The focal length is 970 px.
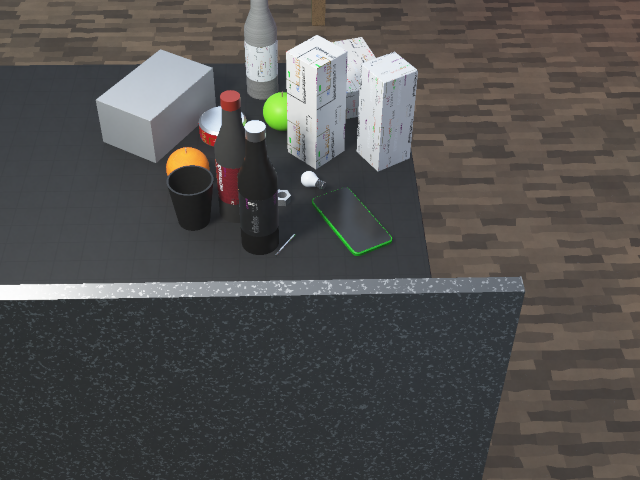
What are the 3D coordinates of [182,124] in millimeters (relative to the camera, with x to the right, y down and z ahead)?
(-244, -205, 1718)

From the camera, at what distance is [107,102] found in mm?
1660

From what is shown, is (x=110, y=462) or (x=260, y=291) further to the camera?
(x=110, y=462)

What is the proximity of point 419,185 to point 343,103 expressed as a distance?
1.236m

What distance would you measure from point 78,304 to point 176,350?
113mm

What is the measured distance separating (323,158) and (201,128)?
225 millimetres

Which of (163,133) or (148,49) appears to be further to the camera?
(148,49)

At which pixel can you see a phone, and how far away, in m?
(351, 221), 1.575 m

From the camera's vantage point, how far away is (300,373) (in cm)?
101.9

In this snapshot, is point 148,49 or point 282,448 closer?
point 282,448

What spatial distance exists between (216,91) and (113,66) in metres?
0.224

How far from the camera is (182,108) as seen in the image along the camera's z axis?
169.9 centimetres

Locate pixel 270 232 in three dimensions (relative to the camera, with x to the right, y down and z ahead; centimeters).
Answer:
(-7.7, -1.2, 150.3)

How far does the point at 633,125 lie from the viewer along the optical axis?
306.8 centimetres

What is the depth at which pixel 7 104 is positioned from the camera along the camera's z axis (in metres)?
1.808

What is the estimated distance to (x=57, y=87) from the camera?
1849 mm

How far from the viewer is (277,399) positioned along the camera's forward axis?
1049mm

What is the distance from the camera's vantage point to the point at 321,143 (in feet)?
5.420
